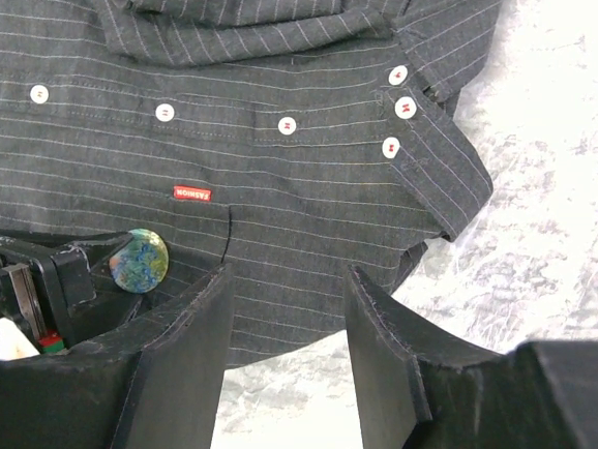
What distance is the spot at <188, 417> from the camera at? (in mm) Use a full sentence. The z-distance from the camera to the spot at <188, 417> is 93 mm.
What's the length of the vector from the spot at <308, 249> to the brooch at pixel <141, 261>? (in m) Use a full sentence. The vector from the spot at <308, 249> to the brooch at pixel <141, 261> has a length of 0.111 m.
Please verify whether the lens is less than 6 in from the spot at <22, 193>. no
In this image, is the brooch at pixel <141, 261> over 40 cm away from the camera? no
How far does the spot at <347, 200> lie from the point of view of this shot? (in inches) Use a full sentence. Relative to the camera, the spot at <347, 200> sits at a depth of 10.4 in.
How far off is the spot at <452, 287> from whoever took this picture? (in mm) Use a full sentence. Relative to the camera, the spot at <452, 287> sits at a depth of 282 mm.
